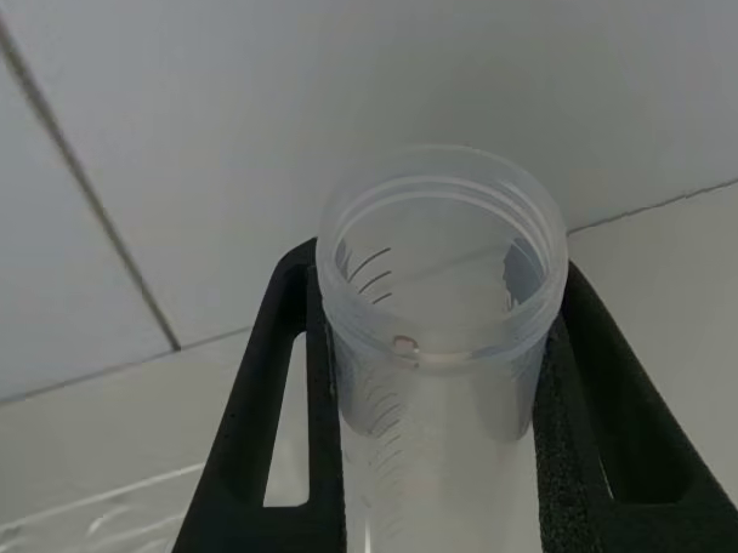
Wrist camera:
How far is the surface at [657, 68] from me, looking through this camera?
A. 0.20 metres
B. 0.55 metres
C. 0.33 metres
C
How far is the surface at [643, 126] from me, looking through this camera?
A. 0.77 metres
B. 3.41 metres
C. 0.36 metres
D. 1.62 metres
C
How far is the surface at [413, 55] from me, looking through this camera?
A. 0.29 metres
B. 0.18 metres
A
How far is the surface at [392, 101] from me, looking through this camera?
A. 1.91 metres
B. 0.57 metres
C. 0.31 metres
D. 1.04 metres
C
How far is the surface at [180, 326] from me, looking through this camera?
A. 0.22 metres
B. 0.13 metres
C. 0.38 metres
C
